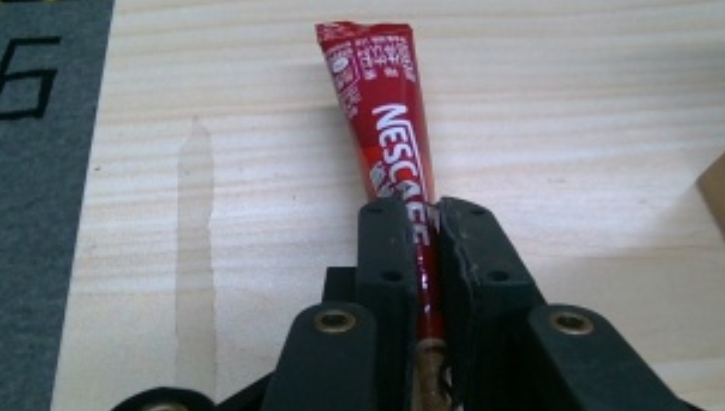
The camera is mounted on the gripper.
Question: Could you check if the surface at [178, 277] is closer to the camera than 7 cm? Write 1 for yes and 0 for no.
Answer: 0

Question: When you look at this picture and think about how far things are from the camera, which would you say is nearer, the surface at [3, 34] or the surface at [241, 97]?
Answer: The surface at [241, 97].

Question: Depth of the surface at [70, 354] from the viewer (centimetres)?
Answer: ~12.4 cm.

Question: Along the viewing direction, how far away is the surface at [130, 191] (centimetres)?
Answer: ~14.7 cm.

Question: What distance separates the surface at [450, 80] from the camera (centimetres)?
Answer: ~16.8 cm.

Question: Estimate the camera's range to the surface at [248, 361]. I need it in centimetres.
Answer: ~12.3 cm.

